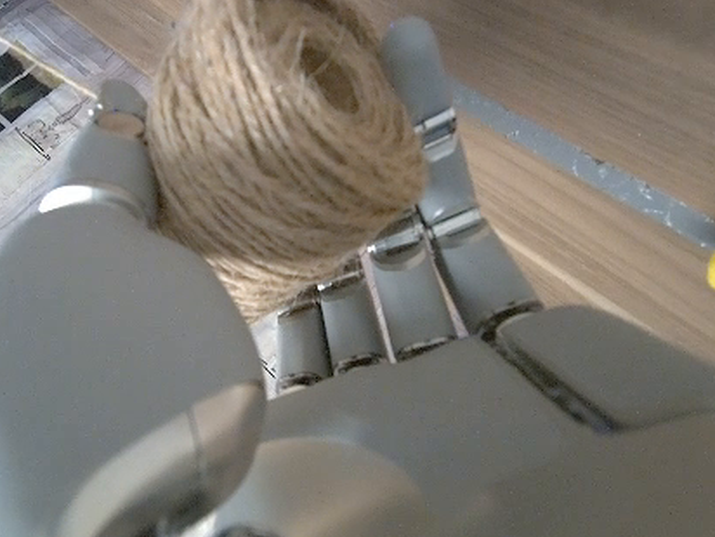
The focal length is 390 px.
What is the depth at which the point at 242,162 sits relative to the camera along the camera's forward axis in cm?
7.5

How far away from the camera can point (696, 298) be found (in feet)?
1.015

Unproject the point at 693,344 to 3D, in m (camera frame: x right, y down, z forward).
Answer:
(0.238, 0.052, 0.339)

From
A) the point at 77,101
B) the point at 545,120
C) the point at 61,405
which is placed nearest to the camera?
the point at 61,405

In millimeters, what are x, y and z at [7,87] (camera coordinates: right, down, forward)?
(-643, -310, 601)

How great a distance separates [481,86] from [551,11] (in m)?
0.056

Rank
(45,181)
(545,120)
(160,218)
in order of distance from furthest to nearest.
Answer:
(45,181) → (545,120) → (160,218)

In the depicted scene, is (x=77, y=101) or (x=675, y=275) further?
(x=77, y=101)

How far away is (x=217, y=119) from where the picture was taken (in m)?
0.075

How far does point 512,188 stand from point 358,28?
0.849 ft

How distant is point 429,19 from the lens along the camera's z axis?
0.896 feet

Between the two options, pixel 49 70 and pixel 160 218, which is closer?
pixel 160 218

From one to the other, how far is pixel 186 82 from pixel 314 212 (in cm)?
3.7

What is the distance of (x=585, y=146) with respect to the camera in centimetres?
27.6

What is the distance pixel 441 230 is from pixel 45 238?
9.4 cm

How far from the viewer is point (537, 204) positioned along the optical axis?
1.080 ft

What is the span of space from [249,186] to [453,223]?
0.060 meters

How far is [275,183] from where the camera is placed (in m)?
0.077

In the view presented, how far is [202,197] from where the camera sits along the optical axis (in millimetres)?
78

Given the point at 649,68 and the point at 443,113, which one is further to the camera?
the point at 649,68

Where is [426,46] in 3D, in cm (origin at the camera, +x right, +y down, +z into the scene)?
(1.6, -5.3, 10.6)

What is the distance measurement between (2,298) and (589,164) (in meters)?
0.313

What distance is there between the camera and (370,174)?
0.279 feet
